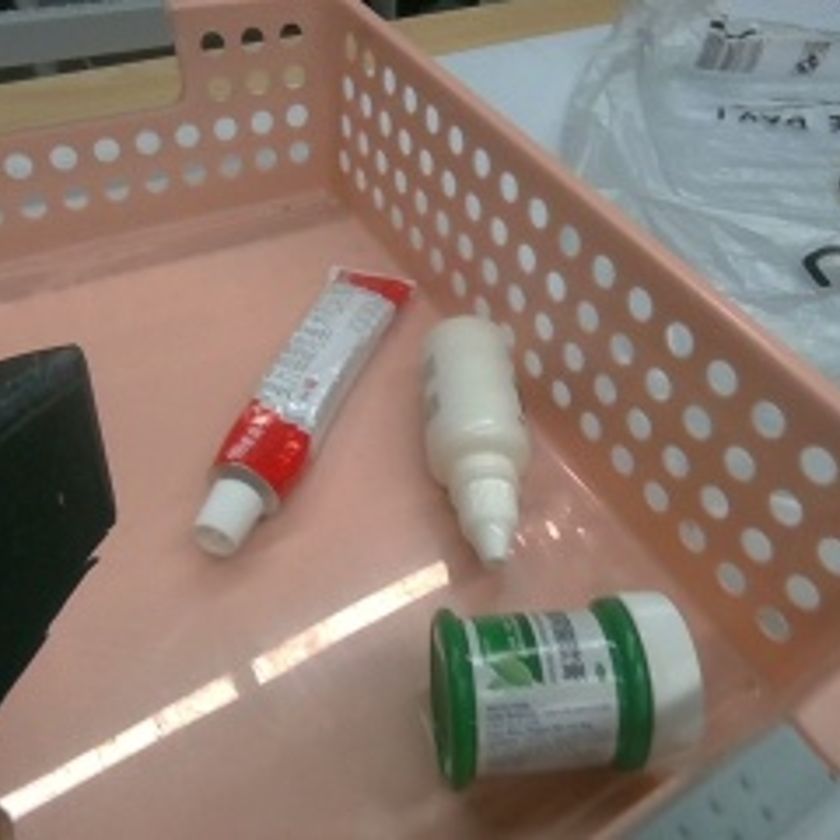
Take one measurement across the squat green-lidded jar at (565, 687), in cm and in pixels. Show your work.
Real size ≈ 3.3 cm
Opposite edges: (557, 609), (573, 766)
Size in the image = sqrt((573 - 557)^2 + (766 - 609)^2) = 158 px
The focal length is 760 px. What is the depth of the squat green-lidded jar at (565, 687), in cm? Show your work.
Depth = focal length * real size / size in the image = 760 * 3.3 / 158 = 15.9 cm
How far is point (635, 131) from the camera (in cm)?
36.0
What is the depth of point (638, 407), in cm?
21.1
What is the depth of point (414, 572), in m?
0.215
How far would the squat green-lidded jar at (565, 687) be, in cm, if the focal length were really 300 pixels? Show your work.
Depth = focal length * real size / size in the image = 300 * 3.3 / 158 = 6.3 cm
